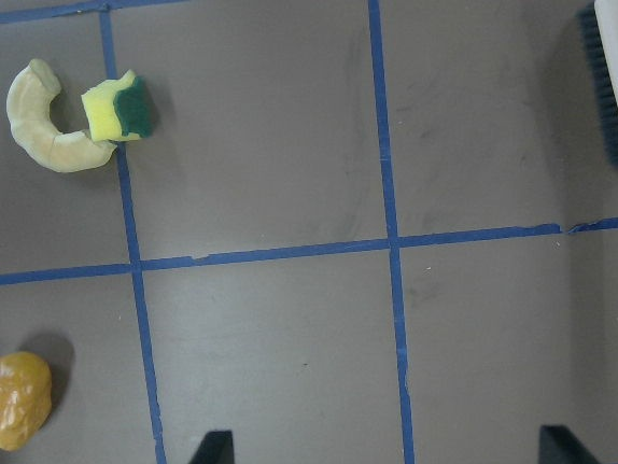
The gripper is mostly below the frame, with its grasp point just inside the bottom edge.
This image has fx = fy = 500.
* **gap fingertips the sponge:** 37 centimeters
